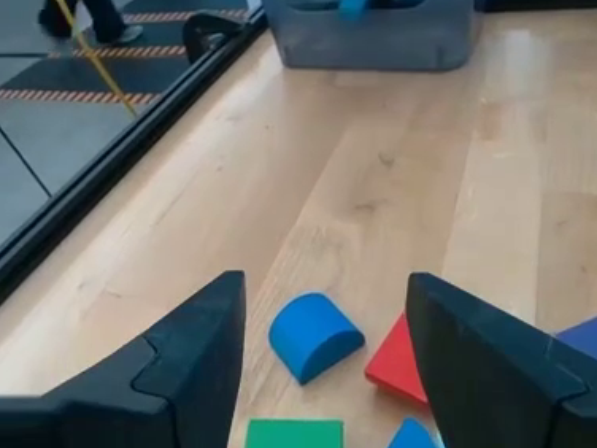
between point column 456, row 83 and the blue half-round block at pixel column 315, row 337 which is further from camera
Point column 456, row 83.
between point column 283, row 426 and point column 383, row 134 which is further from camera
Point column 383, row 134.
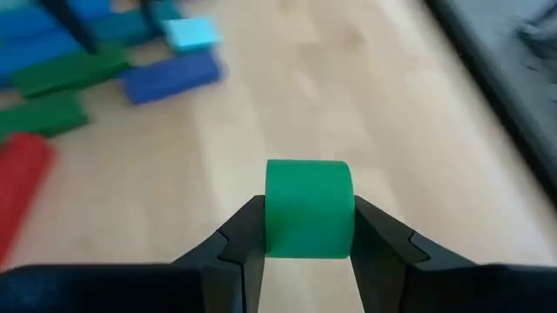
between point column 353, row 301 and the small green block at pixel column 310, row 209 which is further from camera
Point column 353, row 301.
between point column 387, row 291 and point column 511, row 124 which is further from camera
Point column 511, row 124.
